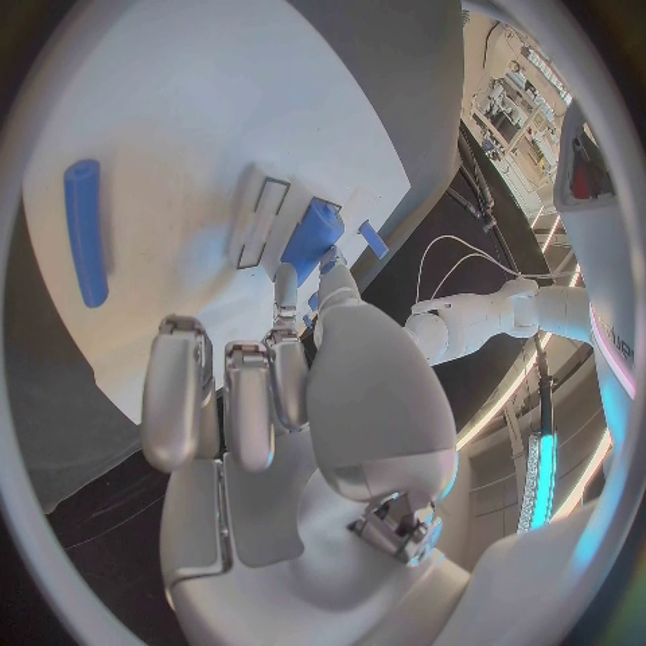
Can you tell if the spot at <226, 318> is closer to the camera than the spot at <400, 189>? Answer: Yep.
What is the direct line distance between the spot at <226, 318> and the spot at <224, 259>? A rough figure will do. Reply in plain English. Answer: From the spot at <226, 318> to the spot at <224, 259> it is 7 centimetres.
Would you say the spot at <263, 296> is behind the spot at <224, 268>, depth-wise, from the camera's view? Answer: Yep.
For my depth test, please say which of the spot at <224, 259> and the spot at <397, 170> is the farther object. Reply in plain English. Answer: Between the spot at <224, 259> and the spot at <397, 170>, the greater distance from the camera belongs to the spot at <397, 170>.
What's the camera's distance to the spot at <345, 244>? A rough figure will do. Reply in plain English. Answer: The spot at <345, 244> is at a depth of 23 centimetres.
Estimate the true distance between the spot at <224, 268> and the spot at <397, 170>. A rough figure will do. Reply in plain English. Answer: The segment joining the spot at <224, 268> and the spot at <397, 170> has a length of 22 centimetres.
